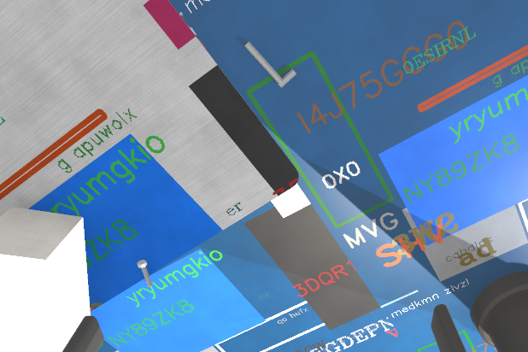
Operator: Which horizontal and vertical shift centers the end effector on the hex key at x=268, y=67? Roughly is fine.
Robot: 1 cm left, 2 cm up
Operator: Is the block at x=28, y=289 on the left or right of the gripper as seen in the photo?
Robot: left
Operator: distance left right from fingers to the bolt at x=143, y=266? Roughly is fine.
Robot: 13 cm left
Operator: What's the depth to the block at x=28, y=289? Roughly is fine.
Robot: about 29 cm
Operator: I need the distance from the fingertips to the spot at pixel x=29, y=200. Roughly is fine.
Robot: about 31 cm
